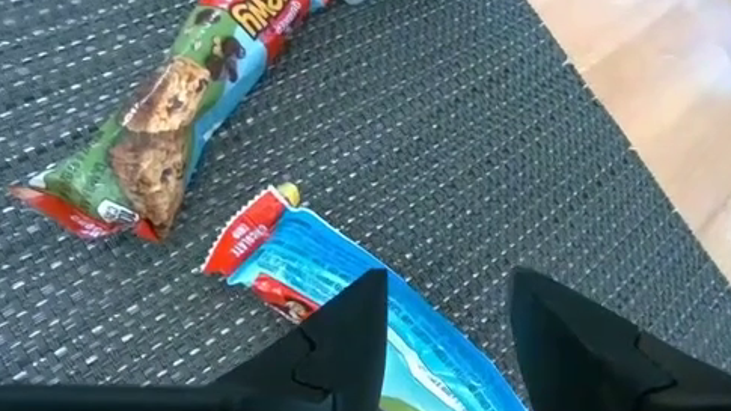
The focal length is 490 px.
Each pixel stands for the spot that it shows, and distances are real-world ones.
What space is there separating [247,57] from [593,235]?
156mm

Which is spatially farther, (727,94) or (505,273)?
(727,94)

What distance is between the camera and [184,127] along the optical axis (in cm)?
14.5

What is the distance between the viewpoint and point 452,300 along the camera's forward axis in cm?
17.9

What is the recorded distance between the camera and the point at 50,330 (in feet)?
0.469

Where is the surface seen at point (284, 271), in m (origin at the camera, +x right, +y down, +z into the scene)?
(-0.023, 0.019, 0.144)

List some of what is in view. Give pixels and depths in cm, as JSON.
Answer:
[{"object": "blue bar", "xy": [400, 365], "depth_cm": 14.6}]

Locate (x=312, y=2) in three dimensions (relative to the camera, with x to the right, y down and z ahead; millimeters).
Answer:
(-20, -77, 186)

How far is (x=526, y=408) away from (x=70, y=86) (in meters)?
0.183

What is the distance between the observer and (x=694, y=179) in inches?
9.12

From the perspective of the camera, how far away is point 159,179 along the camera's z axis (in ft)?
0.464

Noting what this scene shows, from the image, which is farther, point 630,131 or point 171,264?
point 630,131

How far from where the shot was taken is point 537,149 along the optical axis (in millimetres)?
210

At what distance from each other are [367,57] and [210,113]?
73 millimetres

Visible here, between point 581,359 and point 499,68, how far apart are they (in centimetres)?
17.3

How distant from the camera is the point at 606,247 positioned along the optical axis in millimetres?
205

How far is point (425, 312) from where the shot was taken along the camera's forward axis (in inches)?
5.96

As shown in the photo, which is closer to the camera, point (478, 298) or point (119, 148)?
point (119, 148)
